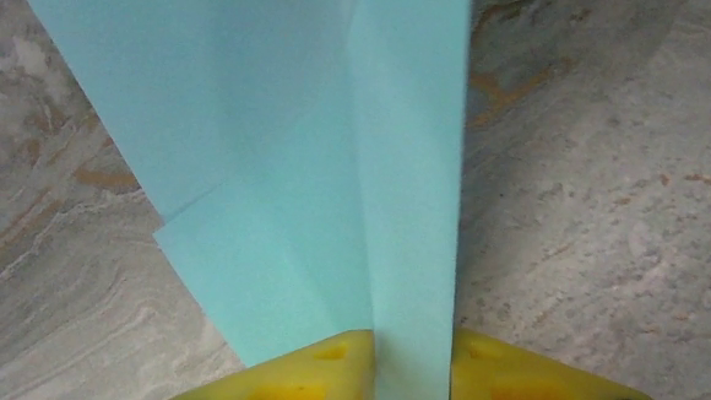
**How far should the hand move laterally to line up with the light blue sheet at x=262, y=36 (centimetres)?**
3.0 centimetres to the left

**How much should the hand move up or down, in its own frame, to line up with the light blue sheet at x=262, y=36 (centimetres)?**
5.5 centimetres up

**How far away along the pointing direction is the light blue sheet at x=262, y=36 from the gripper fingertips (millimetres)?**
34 millimetres

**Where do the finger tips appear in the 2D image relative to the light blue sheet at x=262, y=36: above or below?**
below

